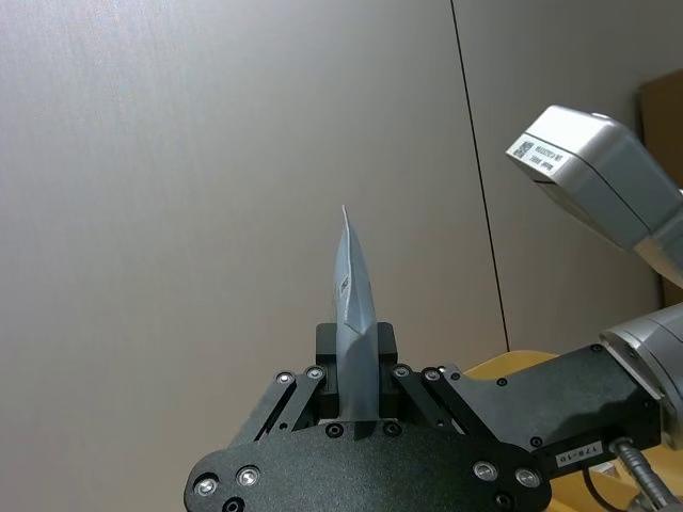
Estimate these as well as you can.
does the camera sit more than 34 centimeters from the surface at x=495, y=202 yes
How far does the camera sit from the surface at x=258, y=345 (centimetres)? No need to be exact. The camera is 45 centimeters from the surface at x=258, y=345.
Between the surface at x=272, y=292 and the surface at x=450, y=486, what's the distance (centimetres)? No need to be exact. Just about 38 centimeters.
In this picture, how far from the camera is the surface at x=211, y=384 (centimetres)? No need to be exact. Roughly 42 centimeters.
